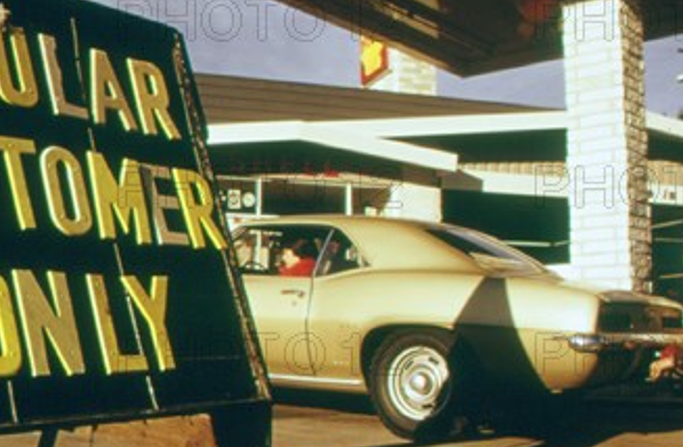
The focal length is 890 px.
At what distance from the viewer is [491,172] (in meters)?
15.3

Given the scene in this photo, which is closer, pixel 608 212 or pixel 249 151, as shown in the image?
pixel 608 212

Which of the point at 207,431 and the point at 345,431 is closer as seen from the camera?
the point at 207,431

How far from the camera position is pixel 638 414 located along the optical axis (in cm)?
775

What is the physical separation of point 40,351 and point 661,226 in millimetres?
17200

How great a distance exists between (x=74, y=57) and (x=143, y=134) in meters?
0.36

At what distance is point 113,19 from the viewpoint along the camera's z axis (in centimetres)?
339

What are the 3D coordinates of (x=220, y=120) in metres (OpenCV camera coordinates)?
(-1.90, -1.61, 13.91)

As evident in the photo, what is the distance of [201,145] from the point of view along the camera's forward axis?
3.45 meters

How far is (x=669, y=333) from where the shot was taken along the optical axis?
6372 millimetres

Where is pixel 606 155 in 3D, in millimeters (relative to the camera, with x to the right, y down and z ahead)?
(2758, -705, 9349)

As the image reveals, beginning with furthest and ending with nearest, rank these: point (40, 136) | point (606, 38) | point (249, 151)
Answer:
point (249, 151) > point (606, 38) > point (40, 136)

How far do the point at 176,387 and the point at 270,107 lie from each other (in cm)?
1171

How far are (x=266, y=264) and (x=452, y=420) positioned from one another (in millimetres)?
2870

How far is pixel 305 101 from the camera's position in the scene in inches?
582

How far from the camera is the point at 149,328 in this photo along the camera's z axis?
3.05 meters

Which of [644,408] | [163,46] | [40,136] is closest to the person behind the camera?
[40,136]

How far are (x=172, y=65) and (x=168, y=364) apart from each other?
1.21 meters

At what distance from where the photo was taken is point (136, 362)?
2956 millimetres

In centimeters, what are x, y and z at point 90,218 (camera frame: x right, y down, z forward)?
(-85, -2, 301)

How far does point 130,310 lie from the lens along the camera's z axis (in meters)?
3.03

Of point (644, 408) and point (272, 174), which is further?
point (272, 174)

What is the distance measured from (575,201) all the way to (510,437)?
12.8 ft
